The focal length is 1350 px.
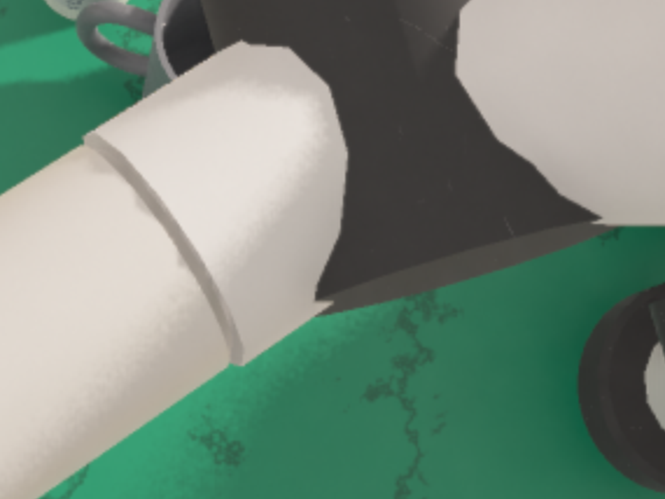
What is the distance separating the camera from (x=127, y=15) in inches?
23.31

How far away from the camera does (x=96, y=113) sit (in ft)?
2.213

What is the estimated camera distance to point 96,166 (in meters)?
0.282

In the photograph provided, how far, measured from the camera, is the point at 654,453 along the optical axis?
662 mm

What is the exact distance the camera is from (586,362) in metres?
0.685

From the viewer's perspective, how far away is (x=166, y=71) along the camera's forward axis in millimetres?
577
